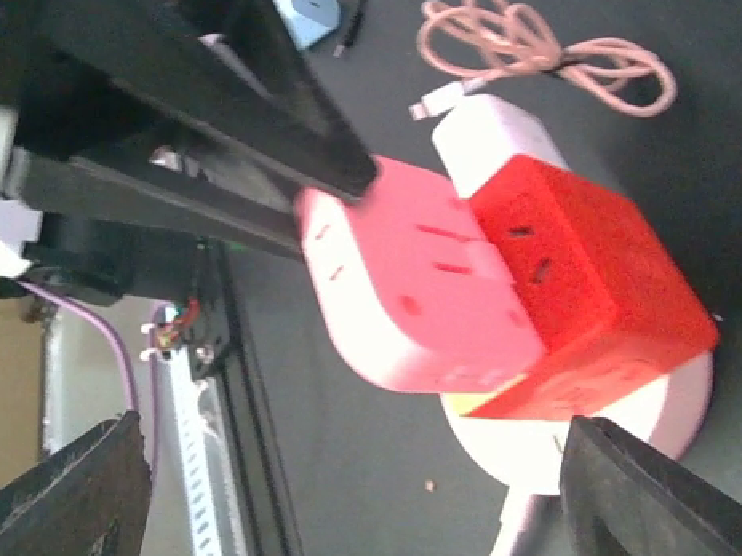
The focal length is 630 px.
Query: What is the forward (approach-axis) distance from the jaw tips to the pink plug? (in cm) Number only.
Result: 5.8
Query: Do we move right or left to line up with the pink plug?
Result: right
